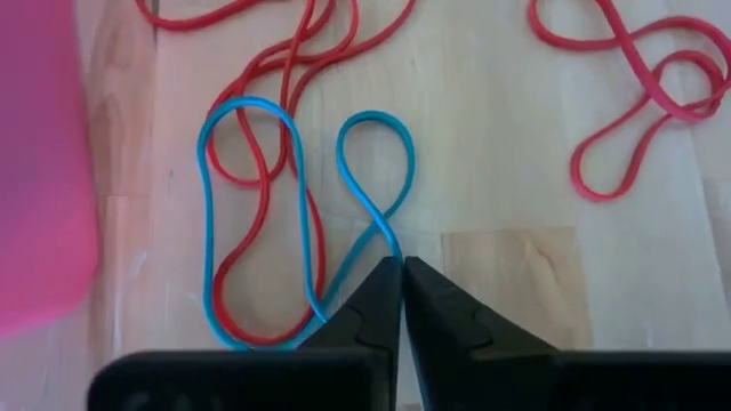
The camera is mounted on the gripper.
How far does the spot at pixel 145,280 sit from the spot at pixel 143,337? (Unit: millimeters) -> 16
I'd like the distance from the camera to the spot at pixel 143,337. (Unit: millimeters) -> 105
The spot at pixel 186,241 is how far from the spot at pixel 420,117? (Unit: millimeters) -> 81
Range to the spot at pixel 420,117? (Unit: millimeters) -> 119
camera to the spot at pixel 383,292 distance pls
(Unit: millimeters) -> 81
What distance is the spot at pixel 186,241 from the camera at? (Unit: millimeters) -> 109
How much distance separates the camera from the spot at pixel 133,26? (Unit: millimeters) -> 119
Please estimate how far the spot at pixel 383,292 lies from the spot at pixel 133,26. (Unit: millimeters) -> 118
